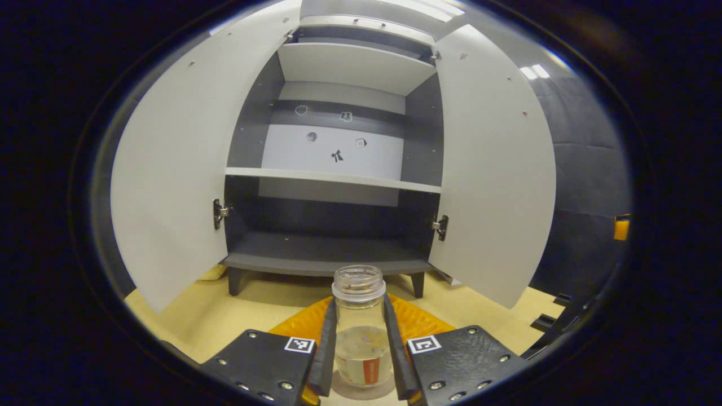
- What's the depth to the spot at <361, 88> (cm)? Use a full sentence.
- Looking through the camera, the spot at <361, 88> is about 58.6 cm away.
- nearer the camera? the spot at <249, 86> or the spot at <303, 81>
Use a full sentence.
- Between the spot at <249, 86> and the spot at <303, 81>, the one that comes first in depth is the spot at <249, 86>.
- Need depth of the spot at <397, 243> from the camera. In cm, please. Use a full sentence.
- The distance from the camera to the spot at <397, 243> is 56.1 cm.
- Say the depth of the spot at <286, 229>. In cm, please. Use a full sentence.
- In this image, the depth of the spot at <286, 229> is roughly 57.5 cm.
